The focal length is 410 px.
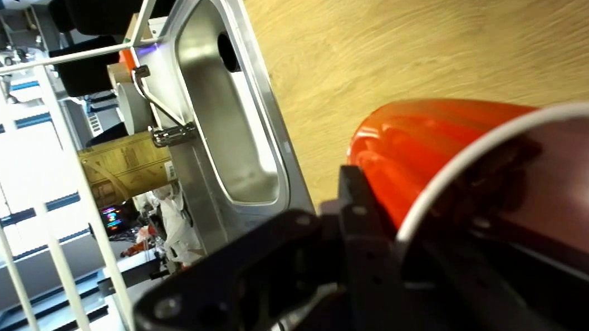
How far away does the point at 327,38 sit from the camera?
47.6cm

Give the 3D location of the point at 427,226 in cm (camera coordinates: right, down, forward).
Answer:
(3.8, 1.7, 11.8)

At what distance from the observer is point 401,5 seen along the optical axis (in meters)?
0.376

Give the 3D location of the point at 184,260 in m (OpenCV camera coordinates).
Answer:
(-0.450, 0.389, 1.663)

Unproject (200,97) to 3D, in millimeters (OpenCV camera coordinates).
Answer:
(-236, -170, 1009)

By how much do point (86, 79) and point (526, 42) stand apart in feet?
9.458

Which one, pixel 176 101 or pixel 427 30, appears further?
pixel 176 101

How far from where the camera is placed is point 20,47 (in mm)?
4871

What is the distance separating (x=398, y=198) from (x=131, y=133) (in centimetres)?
135.1

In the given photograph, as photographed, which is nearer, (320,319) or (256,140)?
(320,319)

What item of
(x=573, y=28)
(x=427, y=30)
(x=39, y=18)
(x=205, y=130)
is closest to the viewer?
(x=573, y=28)

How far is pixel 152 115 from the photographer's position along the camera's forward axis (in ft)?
4.207

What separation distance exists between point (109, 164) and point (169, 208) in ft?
1.689

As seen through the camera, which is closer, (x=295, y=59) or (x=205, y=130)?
(x=295, y=59)

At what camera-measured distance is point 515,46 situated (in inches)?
12.10

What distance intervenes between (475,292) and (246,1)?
1.913ft

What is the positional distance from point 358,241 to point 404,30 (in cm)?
32.6

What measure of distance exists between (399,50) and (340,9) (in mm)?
90

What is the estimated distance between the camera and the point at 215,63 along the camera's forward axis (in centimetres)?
99.8

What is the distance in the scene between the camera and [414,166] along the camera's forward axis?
0.430 feet

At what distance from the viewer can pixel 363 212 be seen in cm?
12.8

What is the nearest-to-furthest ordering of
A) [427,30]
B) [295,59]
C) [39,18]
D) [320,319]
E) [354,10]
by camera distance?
[320,319], [427,30], [354,10], [295,59], [39,18]

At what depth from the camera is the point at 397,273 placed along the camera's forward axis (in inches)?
3.66
